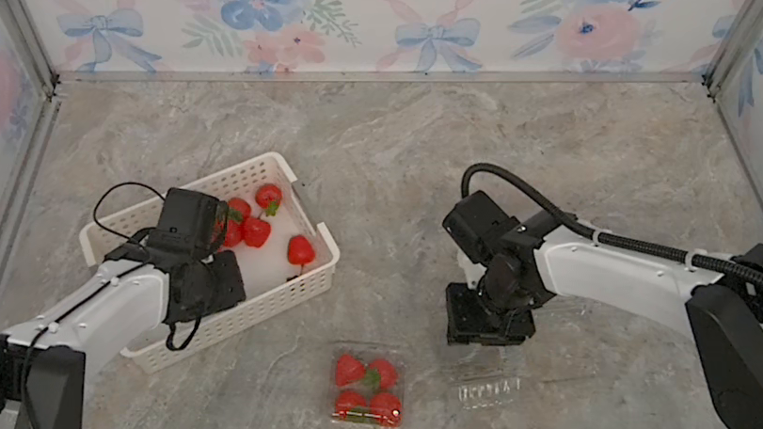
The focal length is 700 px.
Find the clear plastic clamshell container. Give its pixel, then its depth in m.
(369, 389), 0.871 m
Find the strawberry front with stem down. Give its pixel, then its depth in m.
(352, 405), 0.843 m
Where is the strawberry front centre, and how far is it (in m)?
(386, 408), 0.838 m
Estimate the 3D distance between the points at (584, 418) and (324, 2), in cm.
72.3
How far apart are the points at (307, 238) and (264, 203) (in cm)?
9.3
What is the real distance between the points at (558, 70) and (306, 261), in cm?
59.8
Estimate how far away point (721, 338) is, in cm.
49.1
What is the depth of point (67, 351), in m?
0.49
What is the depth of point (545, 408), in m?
0.88
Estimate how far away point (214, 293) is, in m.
0.82
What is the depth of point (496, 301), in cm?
78.8
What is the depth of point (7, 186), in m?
1.15
